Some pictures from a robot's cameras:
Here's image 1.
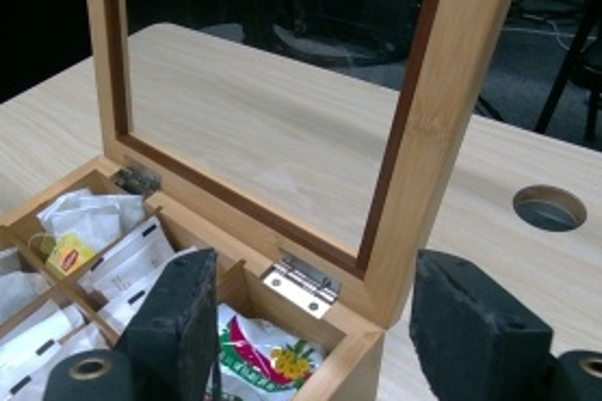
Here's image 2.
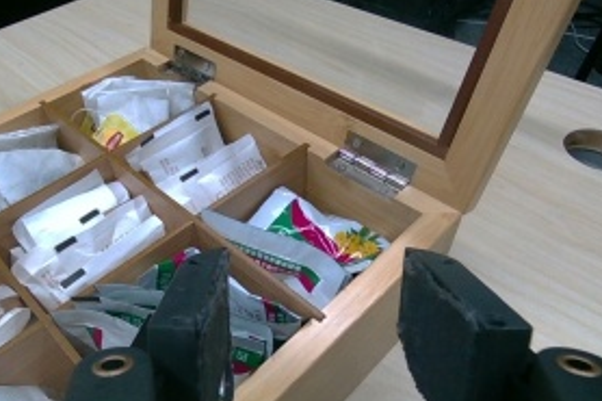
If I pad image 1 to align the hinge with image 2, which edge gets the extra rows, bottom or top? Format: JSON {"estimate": "bottom"}
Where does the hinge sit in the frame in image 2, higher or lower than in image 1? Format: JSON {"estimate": "higher"}
